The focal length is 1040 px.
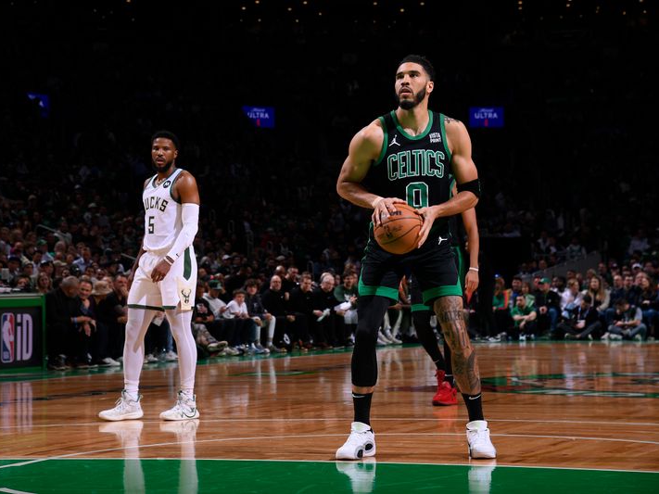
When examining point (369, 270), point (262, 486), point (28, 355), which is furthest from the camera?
point (28, 355)

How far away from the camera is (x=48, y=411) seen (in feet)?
27.8

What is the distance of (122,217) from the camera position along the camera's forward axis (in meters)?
22.2

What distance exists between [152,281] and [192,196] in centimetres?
70

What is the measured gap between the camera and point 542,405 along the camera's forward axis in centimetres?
814

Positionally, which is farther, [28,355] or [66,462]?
[28,355]

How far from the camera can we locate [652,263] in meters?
23.5

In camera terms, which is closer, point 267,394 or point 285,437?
point 285,437

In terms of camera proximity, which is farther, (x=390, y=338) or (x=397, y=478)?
(x=390, y=338)

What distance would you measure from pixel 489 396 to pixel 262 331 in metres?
9.51

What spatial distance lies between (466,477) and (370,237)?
1.52m

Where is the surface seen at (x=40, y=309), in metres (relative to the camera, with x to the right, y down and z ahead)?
(-3.88, 0.83, 13.93)

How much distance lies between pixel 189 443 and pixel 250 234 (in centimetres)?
1887

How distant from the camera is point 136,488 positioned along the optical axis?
185 inches

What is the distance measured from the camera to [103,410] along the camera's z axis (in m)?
8.51

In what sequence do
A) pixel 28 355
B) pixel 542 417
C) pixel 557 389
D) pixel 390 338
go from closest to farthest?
pixel 542 417 < pixel 557 389 < pixel 28 355 < pixel 390 338

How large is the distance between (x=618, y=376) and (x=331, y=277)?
28.7 ft

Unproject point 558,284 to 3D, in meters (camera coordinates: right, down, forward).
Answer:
(5.06, 0.82, 22.94)

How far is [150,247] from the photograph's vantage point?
792 cm

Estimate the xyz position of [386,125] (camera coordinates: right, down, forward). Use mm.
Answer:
(316, -668, 5711)

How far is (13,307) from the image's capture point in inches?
534

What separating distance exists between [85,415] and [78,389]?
2574mm

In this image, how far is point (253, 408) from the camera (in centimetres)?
838
